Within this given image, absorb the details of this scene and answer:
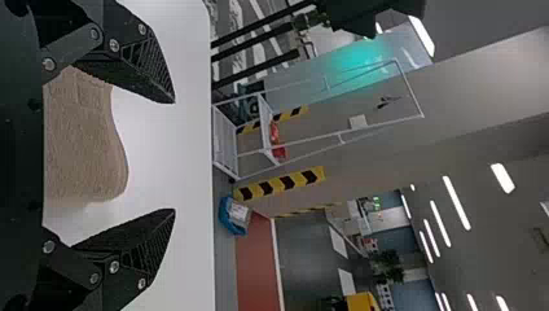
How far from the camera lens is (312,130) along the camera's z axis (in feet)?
7.861

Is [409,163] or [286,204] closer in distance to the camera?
[409,163]

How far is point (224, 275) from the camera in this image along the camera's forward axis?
6.524ft

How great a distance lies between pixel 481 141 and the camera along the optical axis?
6.693 ft

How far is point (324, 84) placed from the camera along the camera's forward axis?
253.5 centimetres

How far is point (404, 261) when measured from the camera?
13.854m

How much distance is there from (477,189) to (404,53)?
327.8 cm

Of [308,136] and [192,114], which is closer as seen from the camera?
[192,114]

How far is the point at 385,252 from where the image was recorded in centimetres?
1431.0

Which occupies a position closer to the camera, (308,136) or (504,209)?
(308,136)

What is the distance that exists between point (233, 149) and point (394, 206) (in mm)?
13413

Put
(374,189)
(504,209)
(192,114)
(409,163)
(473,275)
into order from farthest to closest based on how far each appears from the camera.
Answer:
(473,275) → (504,209) → (374,189) → (409,163) → (192,114)

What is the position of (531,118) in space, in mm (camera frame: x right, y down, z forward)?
(1654, -234, 1824)

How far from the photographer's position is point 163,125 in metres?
0.486

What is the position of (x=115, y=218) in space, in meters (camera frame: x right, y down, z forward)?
(-0.200, 0.079, 0.343)

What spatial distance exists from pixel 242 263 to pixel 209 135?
190.6 cm

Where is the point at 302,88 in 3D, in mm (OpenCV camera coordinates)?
(218, -607, 2608)

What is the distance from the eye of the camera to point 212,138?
223.3 centimetres

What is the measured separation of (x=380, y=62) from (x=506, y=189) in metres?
2.497

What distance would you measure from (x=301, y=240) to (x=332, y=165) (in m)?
2.262

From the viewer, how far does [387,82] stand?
231.5 centimetres

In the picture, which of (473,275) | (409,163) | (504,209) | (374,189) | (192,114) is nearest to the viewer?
(192,114)

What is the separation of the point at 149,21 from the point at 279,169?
1.849 m
